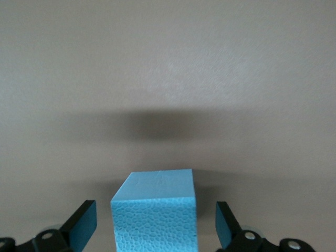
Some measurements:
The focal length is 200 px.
(1) Give me the depth of the blue block at (x=154, y=215). Measure in m. Leave out the unit.
Solution: 0.135
